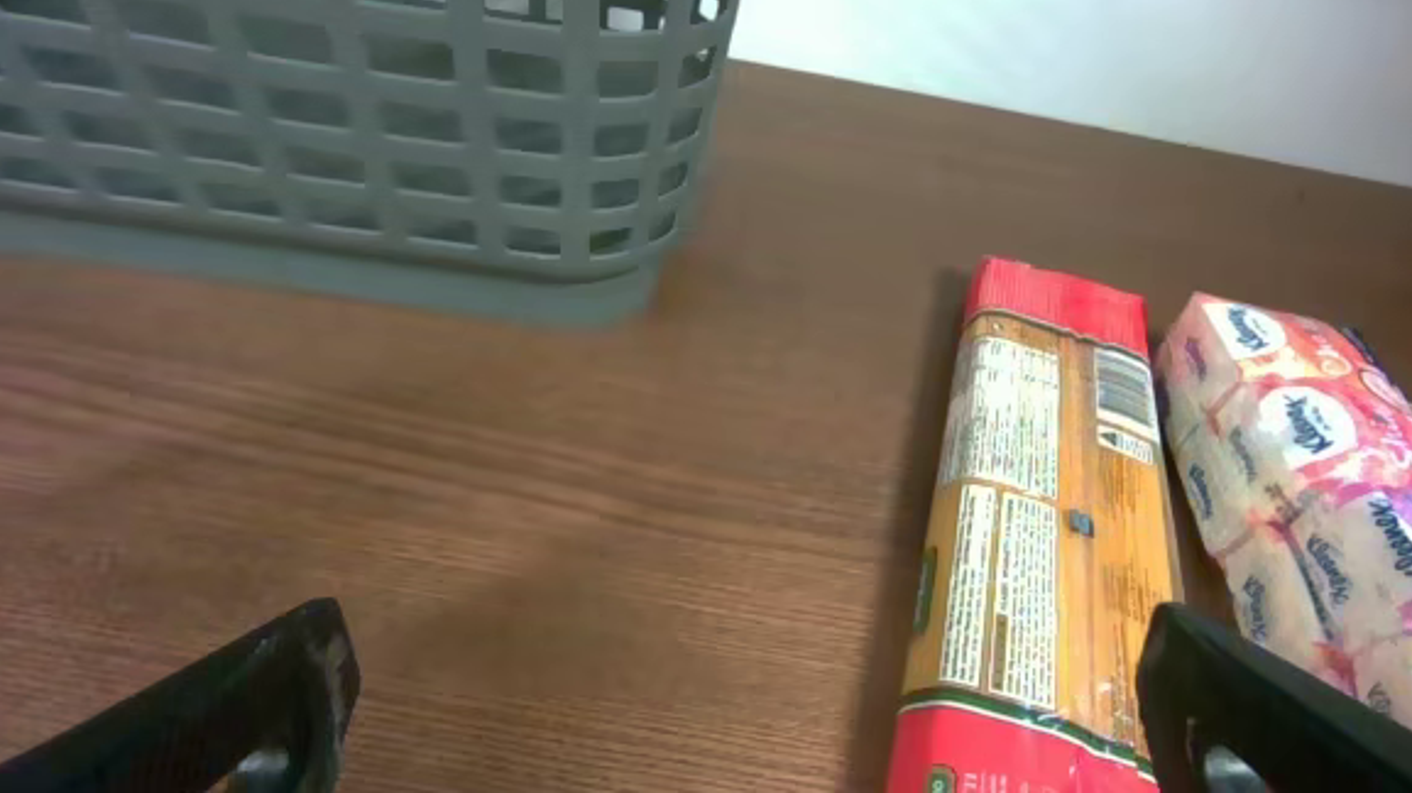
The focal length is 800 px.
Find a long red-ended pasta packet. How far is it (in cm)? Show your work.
Position in the image: (1046, 573)
Edges: (931, 523), (1172, 562)
Span in the image = sqrt((1172 - 931)^2 + (562 - 523)^2) = 244 px
Actual span: about 8.3 cm
Distance = focal length * actual span / span in the image = 800 * 8.3 / 244 = 27.2 cm
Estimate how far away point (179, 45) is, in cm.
23.8
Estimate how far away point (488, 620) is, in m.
0.242
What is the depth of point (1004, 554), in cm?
25.1
